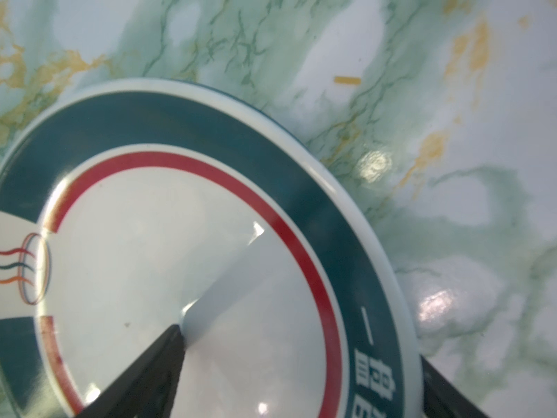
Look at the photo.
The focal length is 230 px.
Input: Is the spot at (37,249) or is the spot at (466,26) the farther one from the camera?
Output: the spot at (37,249)
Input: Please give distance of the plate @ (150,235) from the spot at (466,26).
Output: 13.5 cm
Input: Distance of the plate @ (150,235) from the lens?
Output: 9.7 cm
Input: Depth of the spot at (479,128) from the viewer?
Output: 7.8 cm
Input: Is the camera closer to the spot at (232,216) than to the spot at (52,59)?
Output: yes
